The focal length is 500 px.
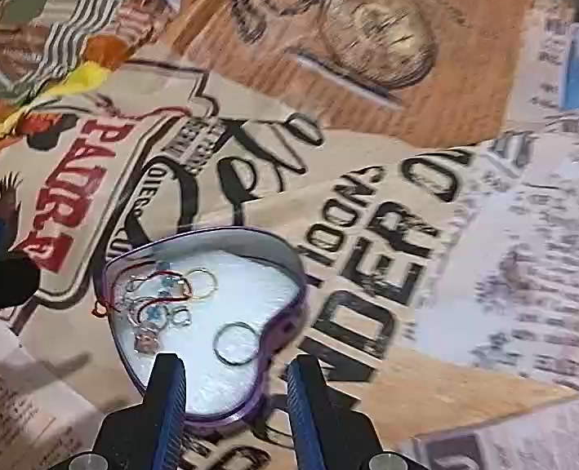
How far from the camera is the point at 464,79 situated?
49.9 cm

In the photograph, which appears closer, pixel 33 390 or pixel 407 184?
pixel 33 390

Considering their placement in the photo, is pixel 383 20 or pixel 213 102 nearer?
pixel 213 102

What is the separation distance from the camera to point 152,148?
1.041 ft

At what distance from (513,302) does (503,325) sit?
17 millimetres

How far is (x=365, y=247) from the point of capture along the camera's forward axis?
0.922 feet

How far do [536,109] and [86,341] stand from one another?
47.7 cm

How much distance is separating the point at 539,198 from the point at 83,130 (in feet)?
1.04

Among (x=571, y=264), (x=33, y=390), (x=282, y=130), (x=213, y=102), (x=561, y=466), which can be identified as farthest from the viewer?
(x=213, y=102)

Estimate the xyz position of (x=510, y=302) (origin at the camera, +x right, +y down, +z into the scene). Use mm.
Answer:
(123, 36, 257)

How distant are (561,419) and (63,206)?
11.66 inches

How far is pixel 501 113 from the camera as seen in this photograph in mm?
476

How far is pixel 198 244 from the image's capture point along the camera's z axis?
260 mm

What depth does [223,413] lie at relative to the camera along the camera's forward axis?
0.662 feet

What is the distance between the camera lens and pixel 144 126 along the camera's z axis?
33.2 centimetres

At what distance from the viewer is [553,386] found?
0.679 feet

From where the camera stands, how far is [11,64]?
79.4 centimetres

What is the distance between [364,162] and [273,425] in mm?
216

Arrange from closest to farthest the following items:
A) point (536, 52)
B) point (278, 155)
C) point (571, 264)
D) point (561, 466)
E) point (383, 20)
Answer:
point (561, 466) → point (571, 264) → point (278, 155) → point (383, 20) → point (536, 52)

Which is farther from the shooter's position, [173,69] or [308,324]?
[173,69]

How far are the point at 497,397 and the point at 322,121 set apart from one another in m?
0.30

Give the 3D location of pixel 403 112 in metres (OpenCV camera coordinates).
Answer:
(0.111, -0.118, 0.471)

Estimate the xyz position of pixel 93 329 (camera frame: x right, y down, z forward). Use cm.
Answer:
(-10.6, 5.2, 25.7)
